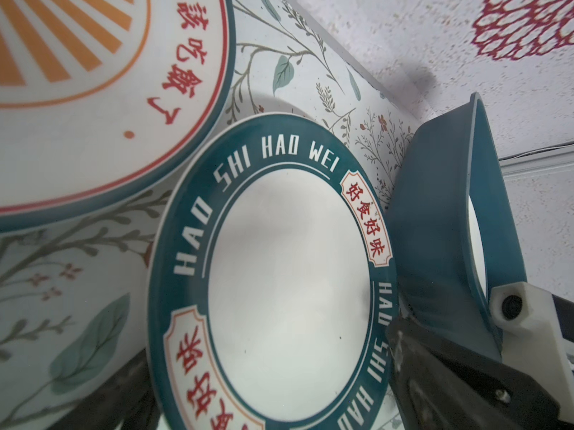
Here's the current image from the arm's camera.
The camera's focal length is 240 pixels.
Input: What's the distance from my viewpoint to the point at (15, 364)? [centimeters]
Output: 7.1 centimetres
Input: What's the distance from my viewpoint to the point at (387, 123)? [centimeters]
Output: 27.7 centimetres
Input: What's the distance from my viewpoint to the point at (380, 157)? [centimeters]
Output: 25.4 centimetres
Input: What's the distance from my viewpoint to the point at (136, 116)? [centimeters]
Output: 9.4 centimetres
Input: What's the distance from my viewpoint to the point at (5, 195)? [centimeters]
Output: 6.6 centimetres
